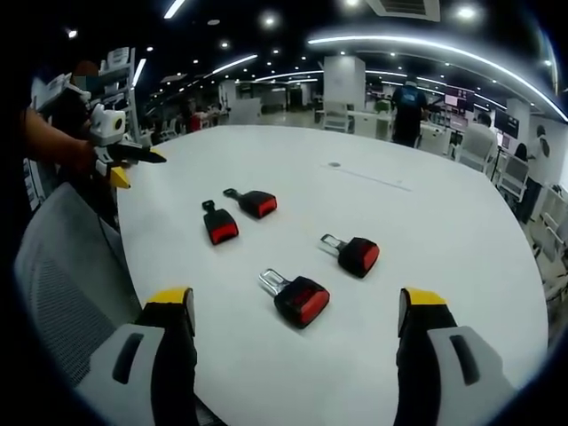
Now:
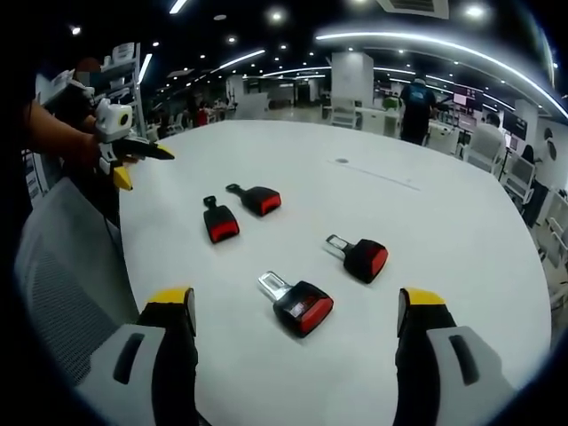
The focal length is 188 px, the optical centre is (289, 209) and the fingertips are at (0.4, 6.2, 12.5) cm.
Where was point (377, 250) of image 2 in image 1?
[369, 247]
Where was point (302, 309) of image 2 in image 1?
[301, 301]
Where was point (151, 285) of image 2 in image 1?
[150, 286]
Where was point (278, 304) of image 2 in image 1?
[278, 298]
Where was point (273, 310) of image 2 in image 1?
[274, 304]
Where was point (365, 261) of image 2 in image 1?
[358, 257]
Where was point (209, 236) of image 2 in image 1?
[209, 238]
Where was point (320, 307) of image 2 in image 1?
[318, 299]
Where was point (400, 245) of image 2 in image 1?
[391, 243]
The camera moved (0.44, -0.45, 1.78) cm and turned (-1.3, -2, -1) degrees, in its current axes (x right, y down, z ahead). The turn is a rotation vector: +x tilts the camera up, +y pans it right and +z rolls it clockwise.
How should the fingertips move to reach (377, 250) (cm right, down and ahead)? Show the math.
Same point in image 1: (369, 247)
Lens distortion: small
Without the rotation = (369, 247) rotated by (1.3, 2, 1) degrees = (376, 245)
Parallax in y = 245 - 250 = -5 px, too small to triangulate
Estimated depth ≈ 22.4 cm
Right of the camera ≈ 11.7 cm
Down from the camera ≈ 5.4 cm
From the fingertips = (right, down, depth) - fingertips = (11.7, 5.4, 22.4) - (0.4, 6.2, 12.5) = (11.3, -0.8, 9.9) cm
Between the fingers? no
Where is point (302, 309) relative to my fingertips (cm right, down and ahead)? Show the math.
Same point in image 1: (301, 301)
Lens distortion: too large to triangulate
Estimated depth ≈ 16.8 cm
Right of the camera ≈ 1.3 cm
Down from the camera ≈ 9.9 cm
From the fingertips = (right, down, depth) - fingertips = (1.3, 9.9, 16.8) - (0.4, 6.2, 12.5) = (0.9, 3.7, 4.3) cm
Between the fingers? no
